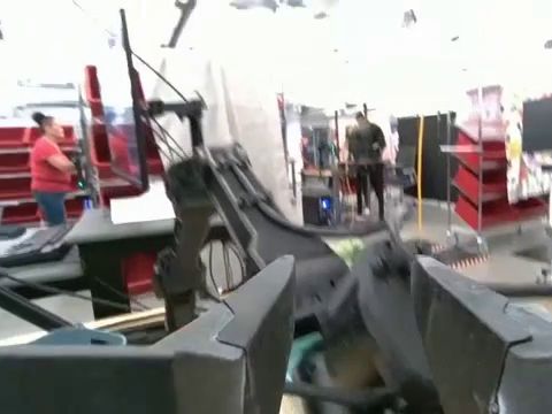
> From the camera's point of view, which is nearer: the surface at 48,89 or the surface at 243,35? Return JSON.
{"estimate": "surface at 243,35"}
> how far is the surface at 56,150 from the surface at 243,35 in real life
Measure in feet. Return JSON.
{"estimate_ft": 6.6}
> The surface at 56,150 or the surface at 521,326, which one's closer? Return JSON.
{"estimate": "surface at 521,326"}
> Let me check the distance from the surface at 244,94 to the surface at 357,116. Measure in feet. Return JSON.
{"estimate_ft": 9.9}
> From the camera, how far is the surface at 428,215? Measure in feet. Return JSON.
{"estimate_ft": 15.6}
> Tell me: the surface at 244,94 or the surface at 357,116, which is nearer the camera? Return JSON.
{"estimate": "surface at 244,94"}
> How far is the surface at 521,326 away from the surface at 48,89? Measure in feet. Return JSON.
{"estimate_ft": 18.6}
